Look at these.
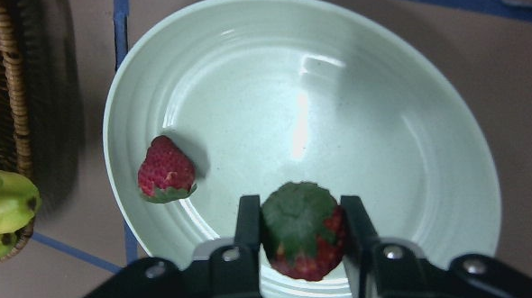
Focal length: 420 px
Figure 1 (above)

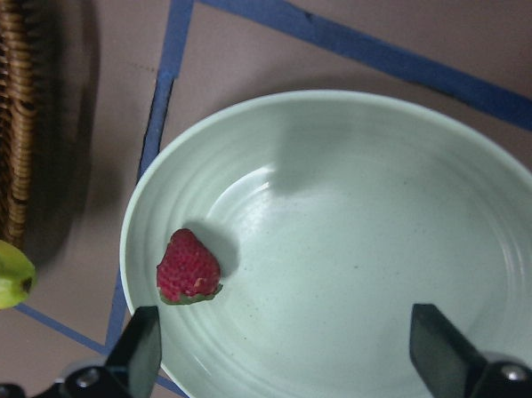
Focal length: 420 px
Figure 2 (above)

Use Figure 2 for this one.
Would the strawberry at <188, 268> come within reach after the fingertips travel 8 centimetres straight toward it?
yes

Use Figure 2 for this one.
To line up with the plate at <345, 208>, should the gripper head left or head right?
right

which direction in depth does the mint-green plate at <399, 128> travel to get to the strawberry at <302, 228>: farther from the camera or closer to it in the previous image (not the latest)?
closer

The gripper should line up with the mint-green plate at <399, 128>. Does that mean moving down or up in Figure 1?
up

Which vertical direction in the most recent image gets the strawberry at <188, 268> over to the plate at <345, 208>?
up

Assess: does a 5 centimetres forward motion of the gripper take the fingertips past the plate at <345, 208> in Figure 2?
yes

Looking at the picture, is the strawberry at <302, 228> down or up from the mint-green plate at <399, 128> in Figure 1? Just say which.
down

